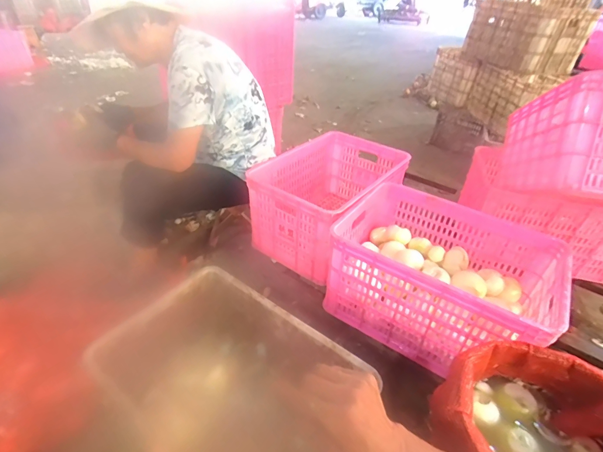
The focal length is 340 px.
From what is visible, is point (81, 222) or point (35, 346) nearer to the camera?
point (35, 346)

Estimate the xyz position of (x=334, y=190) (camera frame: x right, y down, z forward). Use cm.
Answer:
(14.2, -15.3, 147.2)

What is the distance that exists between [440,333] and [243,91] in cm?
83.9

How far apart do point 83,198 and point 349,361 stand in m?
1.07

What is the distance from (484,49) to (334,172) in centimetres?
106.2

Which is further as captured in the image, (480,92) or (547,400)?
(480,92)

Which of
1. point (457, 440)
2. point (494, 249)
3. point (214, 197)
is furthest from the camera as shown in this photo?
point (214, 197)

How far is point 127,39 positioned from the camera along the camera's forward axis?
3.049 ft

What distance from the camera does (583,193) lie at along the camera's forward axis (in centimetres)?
85.6

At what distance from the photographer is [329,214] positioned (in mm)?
904

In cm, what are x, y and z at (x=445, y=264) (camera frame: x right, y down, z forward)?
(41.2, 10.9, 97.9)

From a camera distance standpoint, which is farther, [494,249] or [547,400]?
[494,249]

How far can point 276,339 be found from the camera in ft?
2.79

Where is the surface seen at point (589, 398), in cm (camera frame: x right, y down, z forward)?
(52.7, 31.7, 62.8)

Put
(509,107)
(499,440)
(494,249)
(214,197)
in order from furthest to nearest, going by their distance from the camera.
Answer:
1. (509,107)
2. (214,197)
3. (494,249)
4. (499,440)

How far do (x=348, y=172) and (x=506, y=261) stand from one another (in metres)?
0.64

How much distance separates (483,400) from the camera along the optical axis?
0.65m

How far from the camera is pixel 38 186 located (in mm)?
1246

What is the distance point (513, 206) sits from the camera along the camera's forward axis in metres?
1.11

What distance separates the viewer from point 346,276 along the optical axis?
2.920 ft

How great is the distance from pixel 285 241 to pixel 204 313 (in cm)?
32.7

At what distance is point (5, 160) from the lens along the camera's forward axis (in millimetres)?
1370

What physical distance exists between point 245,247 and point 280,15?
109.6cm
